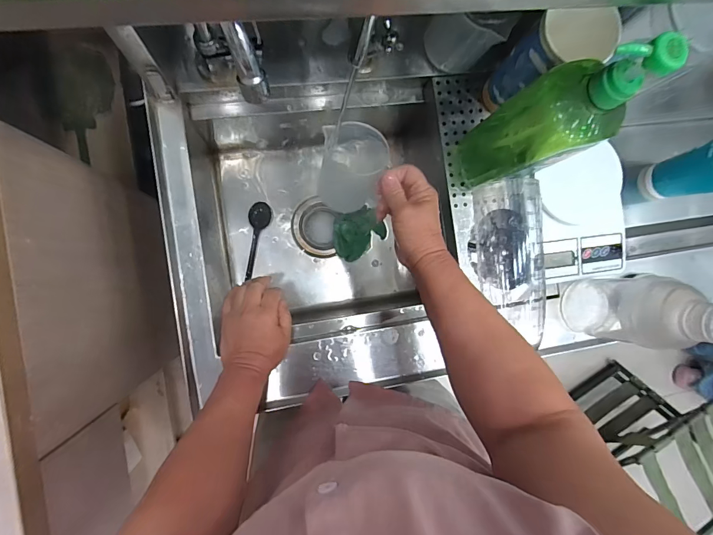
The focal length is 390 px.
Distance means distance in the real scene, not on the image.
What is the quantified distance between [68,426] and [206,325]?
18.2cm

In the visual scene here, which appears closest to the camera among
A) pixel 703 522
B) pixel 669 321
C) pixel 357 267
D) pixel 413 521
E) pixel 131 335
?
pixel 413 521

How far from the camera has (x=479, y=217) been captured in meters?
0.56

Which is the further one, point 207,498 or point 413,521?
point 207,498

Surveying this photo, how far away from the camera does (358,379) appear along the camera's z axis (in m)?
0.54

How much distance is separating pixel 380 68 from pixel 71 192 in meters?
0.46

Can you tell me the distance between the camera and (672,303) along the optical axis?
1.407 feet

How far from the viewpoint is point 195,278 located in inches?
19.57

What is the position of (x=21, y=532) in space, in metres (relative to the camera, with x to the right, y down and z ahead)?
(-0.310, 0.245, 0.358)

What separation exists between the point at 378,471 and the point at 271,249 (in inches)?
20.20

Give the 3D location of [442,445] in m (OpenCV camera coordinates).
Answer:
(0.082, 0.168, 0.367)

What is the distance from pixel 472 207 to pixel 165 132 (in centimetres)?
42.6

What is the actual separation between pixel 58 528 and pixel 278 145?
2.022ft

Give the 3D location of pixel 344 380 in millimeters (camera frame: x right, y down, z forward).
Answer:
(-17, 158, 538)

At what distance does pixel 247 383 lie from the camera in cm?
43.7

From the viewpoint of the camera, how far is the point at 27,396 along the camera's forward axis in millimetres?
389

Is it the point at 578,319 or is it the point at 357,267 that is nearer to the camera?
the point at 578,319

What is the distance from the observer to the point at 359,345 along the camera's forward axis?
0.55m

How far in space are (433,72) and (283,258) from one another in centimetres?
39.0

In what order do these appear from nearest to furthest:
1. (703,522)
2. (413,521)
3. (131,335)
(413,521), (131,335), (703,522)

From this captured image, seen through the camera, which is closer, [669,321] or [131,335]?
[669,321]

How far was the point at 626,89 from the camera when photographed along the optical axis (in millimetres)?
329

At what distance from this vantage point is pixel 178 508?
30.6 cm
